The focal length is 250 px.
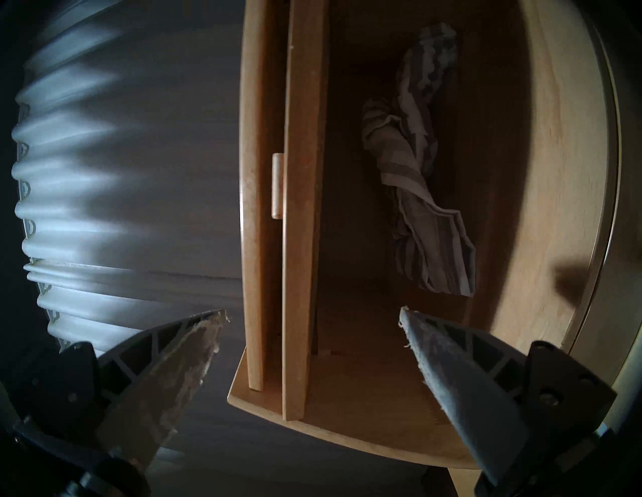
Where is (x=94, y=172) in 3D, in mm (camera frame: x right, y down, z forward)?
(-1035, -346, 958)

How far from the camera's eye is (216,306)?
111.5 cm

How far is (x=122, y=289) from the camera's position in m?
1.098

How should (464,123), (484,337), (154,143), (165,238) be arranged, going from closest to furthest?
(484,337) → (464,123) → (154,143) → (165,238)

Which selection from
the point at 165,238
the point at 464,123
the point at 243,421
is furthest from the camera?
the point at 243,421

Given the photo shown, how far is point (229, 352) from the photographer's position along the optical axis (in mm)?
1198

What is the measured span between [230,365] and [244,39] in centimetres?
138.5

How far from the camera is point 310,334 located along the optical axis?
18.8cm

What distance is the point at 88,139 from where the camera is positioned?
910 millimetres

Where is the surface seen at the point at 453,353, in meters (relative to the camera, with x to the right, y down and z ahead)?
(0.043, 0.033, 0.071)

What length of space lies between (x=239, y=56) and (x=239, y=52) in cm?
1.3

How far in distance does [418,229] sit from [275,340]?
0.592 feet

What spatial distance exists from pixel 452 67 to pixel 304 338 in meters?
0.313

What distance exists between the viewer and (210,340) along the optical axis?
0.094 m

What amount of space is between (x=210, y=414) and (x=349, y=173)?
166.1 centimetres

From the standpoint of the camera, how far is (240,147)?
162 mm

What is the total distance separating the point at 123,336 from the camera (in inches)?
46.98

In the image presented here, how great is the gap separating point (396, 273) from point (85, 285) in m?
1.519

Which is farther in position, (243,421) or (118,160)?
(243,421)

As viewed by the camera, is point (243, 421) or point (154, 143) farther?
point (243, 421)

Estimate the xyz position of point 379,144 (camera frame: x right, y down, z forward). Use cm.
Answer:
(6.7, -11.2, 25.8)

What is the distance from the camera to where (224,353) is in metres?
1.201

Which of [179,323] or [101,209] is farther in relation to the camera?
[101,209]
